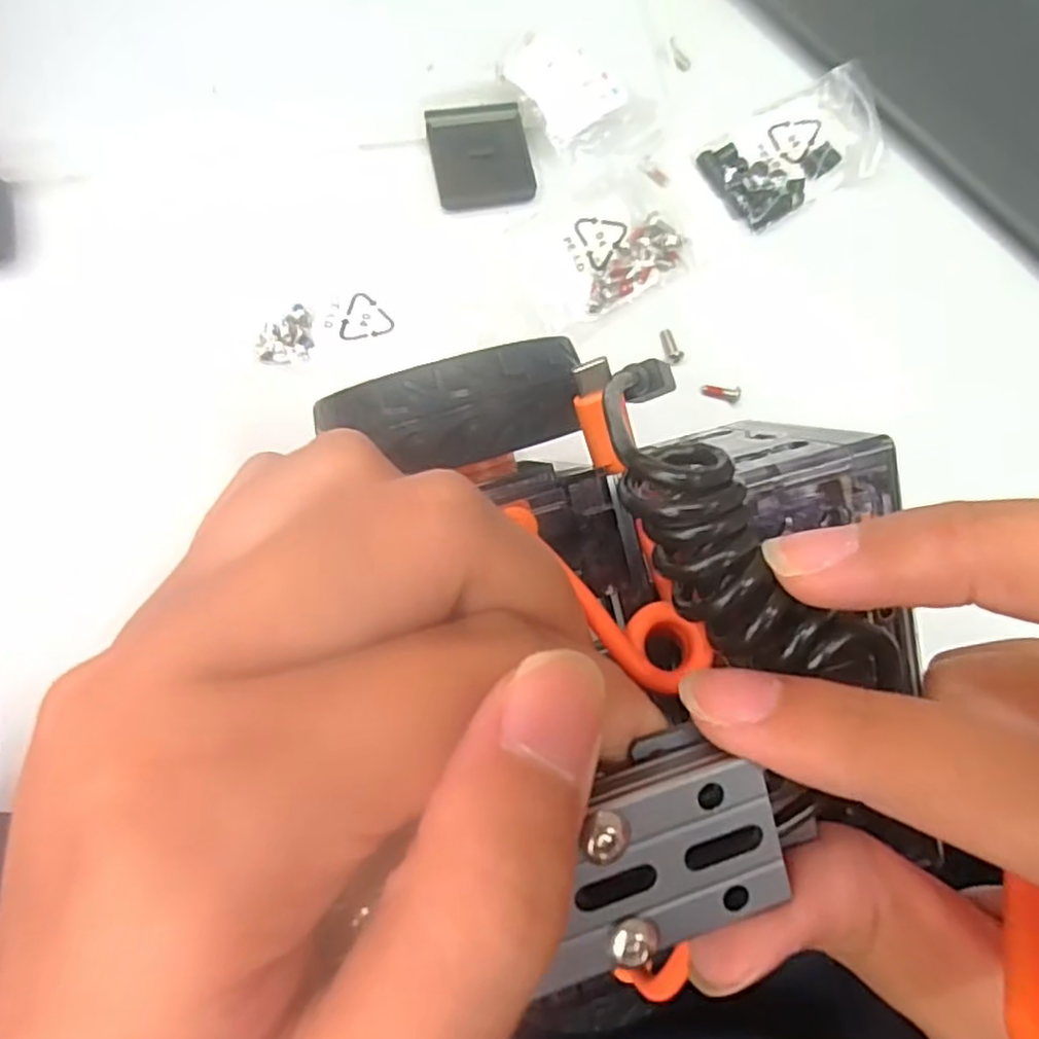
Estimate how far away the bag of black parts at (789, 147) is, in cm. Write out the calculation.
Endpoints: (714, 195), (875, 101)
True span ≈ 7.4 cm
Span in the image = sqrt((875 - 714)^2 + (195 - 101)^2) = 186 px
Focal length ≈ 690 px
Distance from the camera = focal length * true span / span in the image = 690 * 7.4 / 186 = 27.5 cm
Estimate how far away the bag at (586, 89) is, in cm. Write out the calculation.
Endpoints: (510, 52), (638, 148)
True span ≈ 6.2 cm
Span in the image = sqrt((638 - 510)^2 + (148 - 52)^2) = 160 px
Distance from the camera = focal length * true span / span in the image = 690 * 6.2 / 160 = 26.7 cm
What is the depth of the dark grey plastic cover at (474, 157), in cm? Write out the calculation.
Endpoints: (471, 106), (486, 209)
True span ≈ 4.1 cm
Span in the image = sqrt((486 - 471)^2 + (209 - 106)^2) = 104 px
Distance from the camera = focal length * true span / span in the image = 690 * 4.1 / 104 = 27.2 cm
